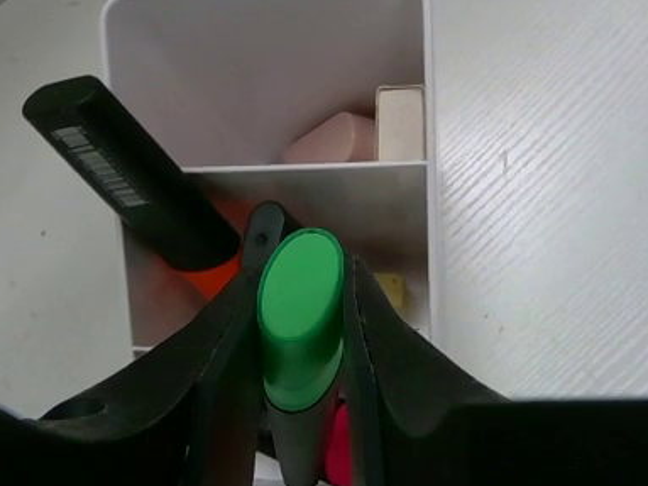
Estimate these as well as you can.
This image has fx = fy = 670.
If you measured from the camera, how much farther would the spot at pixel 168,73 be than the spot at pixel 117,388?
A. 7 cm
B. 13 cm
B
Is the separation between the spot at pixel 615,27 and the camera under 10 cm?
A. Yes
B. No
B
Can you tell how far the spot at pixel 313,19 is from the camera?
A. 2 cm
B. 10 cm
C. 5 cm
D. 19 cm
D
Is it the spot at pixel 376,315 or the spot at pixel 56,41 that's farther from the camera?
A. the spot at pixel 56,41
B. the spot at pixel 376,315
A
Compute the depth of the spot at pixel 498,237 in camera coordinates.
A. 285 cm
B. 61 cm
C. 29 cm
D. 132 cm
C
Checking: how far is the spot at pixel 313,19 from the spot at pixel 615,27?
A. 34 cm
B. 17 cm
B
